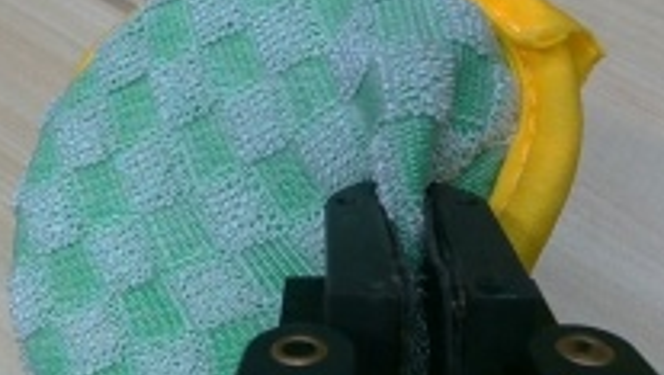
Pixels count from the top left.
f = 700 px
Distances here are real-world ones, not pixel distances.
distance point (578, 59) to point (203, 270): 8 cm
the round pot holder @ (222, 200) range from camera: 12 cm
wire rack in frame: No
